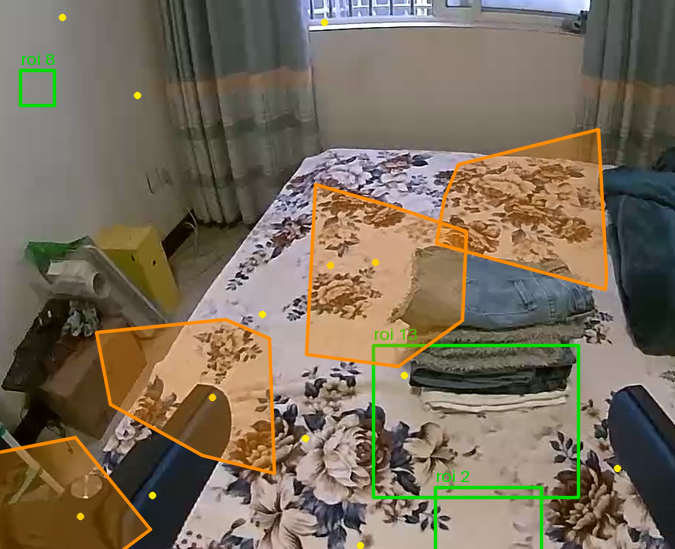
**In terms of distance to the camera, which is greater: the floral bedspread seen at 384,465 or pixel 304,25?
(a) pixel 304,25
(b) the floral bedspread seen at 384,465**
a

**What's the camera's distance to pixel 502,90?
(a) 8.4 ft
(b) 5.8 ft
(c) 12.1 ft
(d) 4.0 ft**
b

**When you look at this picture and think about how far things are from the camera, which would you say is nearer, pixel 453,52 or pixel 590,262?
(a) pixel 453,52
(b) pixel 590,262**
b

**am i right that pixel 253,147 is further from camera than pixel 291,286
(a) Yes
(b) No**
a

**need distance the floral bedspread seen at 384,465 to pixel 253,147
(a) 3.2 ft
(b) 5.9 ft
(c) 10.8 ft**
b

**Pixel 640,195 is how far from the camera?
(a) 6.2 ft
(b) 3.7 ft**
b

